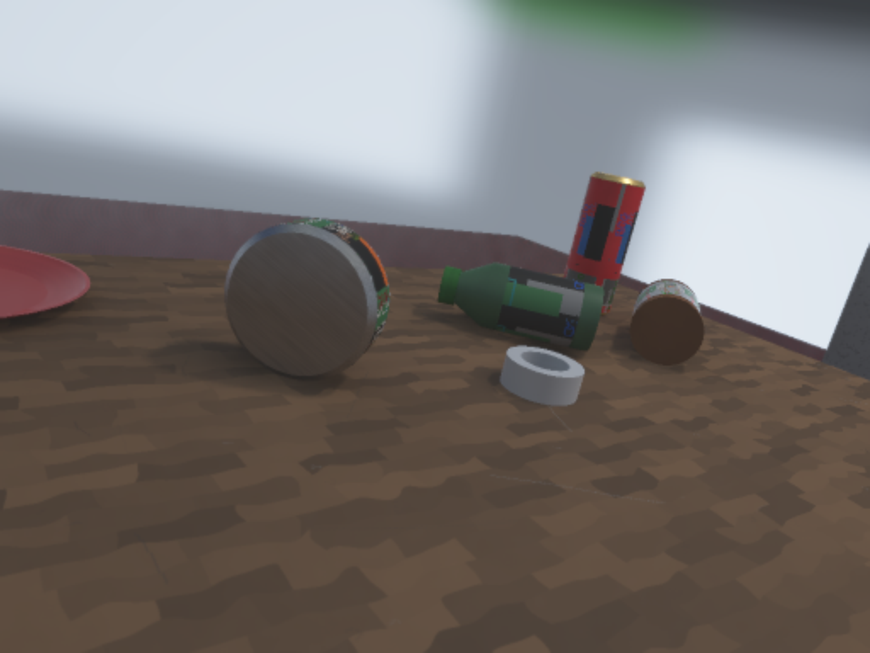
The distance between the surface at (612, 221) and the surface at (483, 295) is 0.187 m.
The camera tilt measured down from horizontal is 17°.
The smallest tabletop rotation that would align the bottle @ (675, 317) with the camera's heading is 16°.
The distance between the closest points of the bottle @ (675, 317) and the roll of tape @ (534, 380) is 0.120 m.
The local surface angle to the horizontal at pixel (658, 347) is 90°.
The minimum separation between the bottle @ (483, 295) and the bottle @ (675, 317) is 0.031 m.
